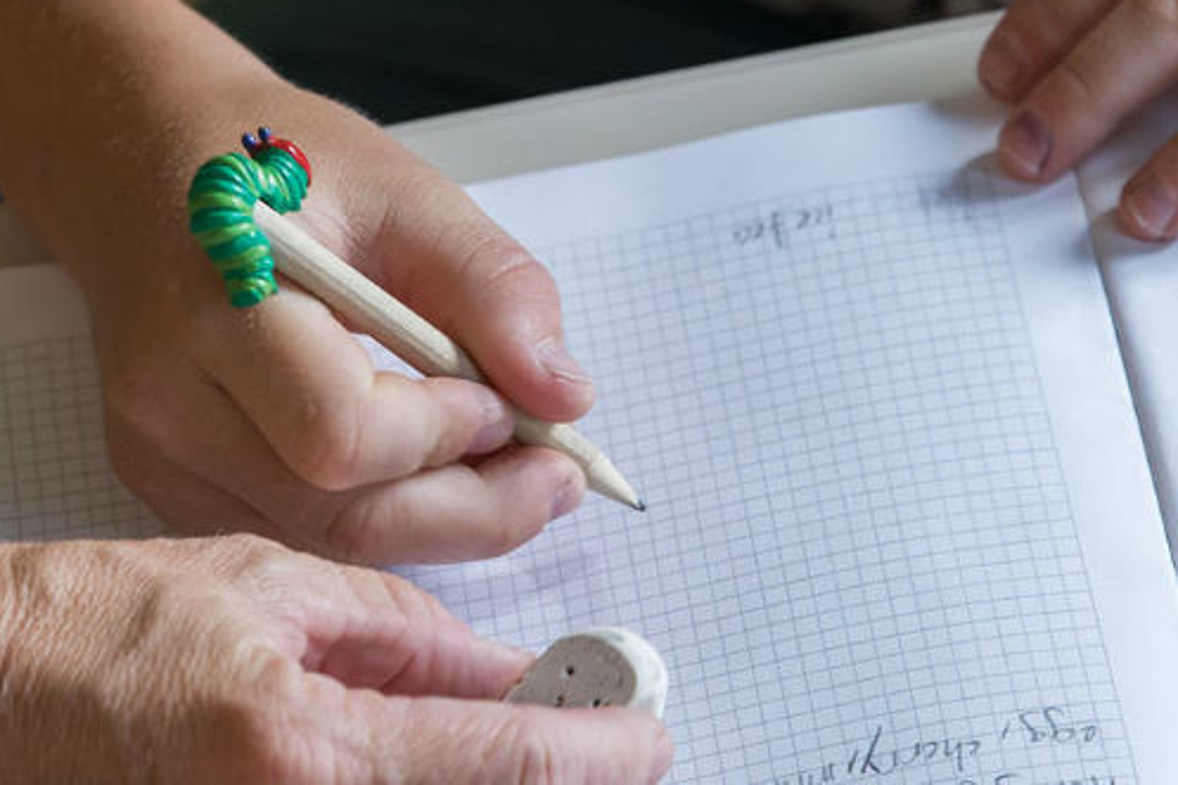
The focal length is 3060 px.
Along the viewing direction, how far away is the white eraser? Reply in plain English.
The depth of the white eraser is 53.7 cm.
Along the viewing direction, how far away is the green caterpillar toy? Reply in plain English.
The depth of the green caterpillar toy is 54.9 cm.
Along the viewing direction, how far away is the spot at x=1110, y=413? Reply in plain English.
The depth of the spot at x=1110, y=413 is 58.0 cm.
